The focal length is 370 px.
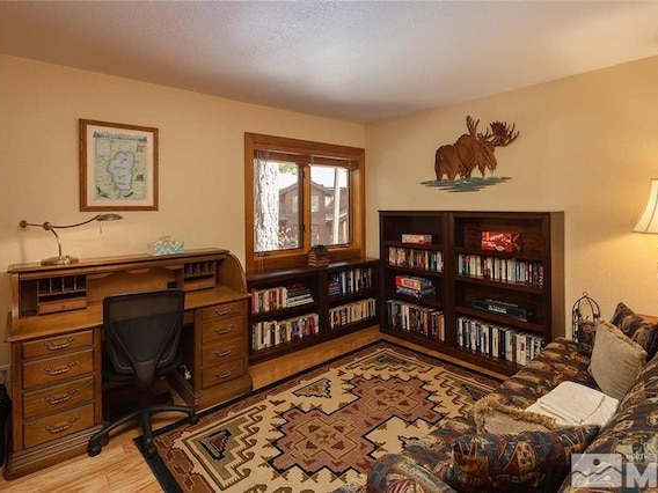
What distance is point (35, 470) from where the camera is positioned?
207 centimetres

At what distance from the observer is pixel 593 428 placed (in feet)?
3.49

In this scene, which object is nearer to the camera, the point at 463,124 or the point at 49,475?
the point at 49,475

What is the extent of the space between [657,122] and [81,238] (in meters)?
4.09

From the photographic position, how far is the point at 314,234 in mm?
4137

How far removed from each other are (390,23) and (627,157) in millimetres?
1950

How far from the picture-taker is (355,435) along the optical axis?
89.7 inches

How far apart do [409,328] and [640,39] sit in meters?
2.95

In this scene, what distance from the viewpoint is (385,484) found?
100 cm

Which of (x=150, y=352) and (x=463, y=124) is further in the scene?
(x=463, y=124)

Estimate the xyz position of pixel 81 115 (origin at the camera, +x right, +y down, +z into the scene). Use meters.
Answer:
(-1.76, -0.94, 2.68)

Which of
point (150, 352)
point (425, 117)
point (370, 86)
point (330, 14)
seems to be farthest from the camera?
point (425, 117)

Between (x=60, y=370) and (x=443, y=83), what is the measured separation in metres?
3.31

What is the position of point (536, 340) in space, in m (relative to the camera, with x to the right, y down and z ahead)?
(1.71, 0.77, 2.94)

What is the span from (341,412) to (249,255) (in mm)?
1715

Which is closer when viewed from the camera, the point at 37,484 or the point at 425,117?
the point at 37,484

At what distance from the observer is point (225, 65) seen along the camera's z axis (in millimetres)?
2582

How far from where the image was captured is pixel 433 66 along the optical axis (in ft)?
8.51

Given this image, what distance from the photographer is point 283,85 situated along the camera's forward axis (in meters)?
3.00

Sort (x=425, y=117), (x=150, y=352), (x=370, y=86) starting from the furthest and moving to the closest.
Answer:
(x=425, y=117) > (x=370, y=86) > (x=150, y=352)

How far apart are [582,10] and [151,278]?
329 cm

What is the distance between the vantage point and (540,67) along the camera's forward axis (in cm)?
262

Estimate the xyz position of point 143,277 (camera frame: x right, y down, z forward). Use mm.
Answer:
(-1454, 240, 2922)
